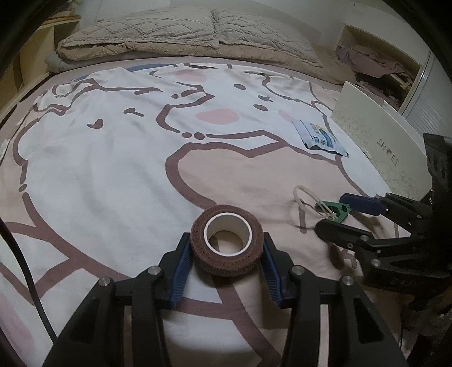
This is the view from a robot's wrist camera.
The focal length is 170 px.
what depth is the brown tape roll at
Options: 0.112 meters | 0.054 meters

0.112 meters

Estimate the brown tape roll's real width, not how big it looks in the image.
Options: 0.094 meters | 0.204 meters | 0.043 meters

0.043 meters

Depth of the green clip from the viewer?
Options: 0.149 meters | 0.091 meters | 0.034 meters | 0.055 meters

0.149 meters

